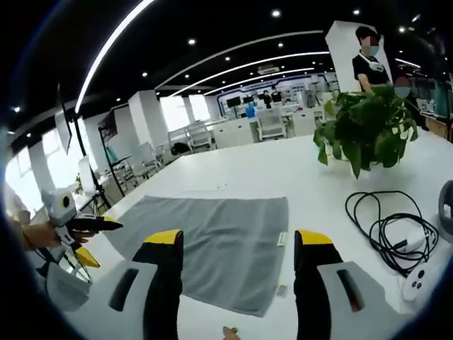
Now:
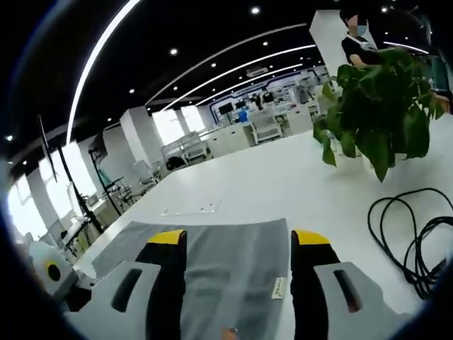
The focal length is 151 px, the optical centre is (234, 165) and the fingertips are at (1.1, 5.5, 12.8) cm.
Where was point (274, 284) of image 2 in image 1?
[279, 236]
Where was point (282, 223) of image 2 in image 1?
[284, 200]
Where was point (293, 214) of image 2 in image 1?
[292, 195]
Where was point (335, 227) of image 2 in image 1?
[321, 206]
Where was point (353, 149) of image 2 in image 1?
[340, 154]
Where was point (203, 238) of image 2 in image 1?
[223, 207]
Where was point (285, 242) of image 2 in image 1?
[286, 211]
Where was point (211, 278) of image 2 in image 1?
[231, 234]
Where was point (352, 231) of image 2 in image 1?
[332, 211]
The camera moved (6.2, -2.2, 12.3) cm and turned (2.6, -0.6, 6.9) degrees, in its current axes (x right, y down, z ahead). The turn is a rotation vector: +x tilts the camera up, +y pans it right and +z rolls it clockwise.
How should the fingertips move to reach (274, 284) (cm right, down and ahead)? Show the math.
In image 1: (279, 236)
Lens distortion: too large to triangulate
Estimated depth ≈ 17.4 cm
Right of the camera ≈ 6.3 cm
Down from the camera ≈ 18.5 cm
Offset = (right, down, depth) - fingertips = (6.3, 18.5, 17.4) - (1.1, 5.5, 12.8) = (5.2, 13.0, 4.6) cm
Is that point where the fingertips would close? no
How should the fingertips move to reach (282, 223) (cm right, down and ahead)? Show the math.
In image 1: (284, 200)
Lens distortion: too large to triangulate
Estimated depth ≈ 29.7 cm
Right of the camera ≈ 10.2 cm
Down from the camera ≈ 12.5 cm
Offset = (right, down, depth) - fingertips = (10.2, 12.5, 29.7) - (1.1, 5.5, 12.8) = (9.1, 7.0, 16.9) cm
Is that point where the fingertips would close? no
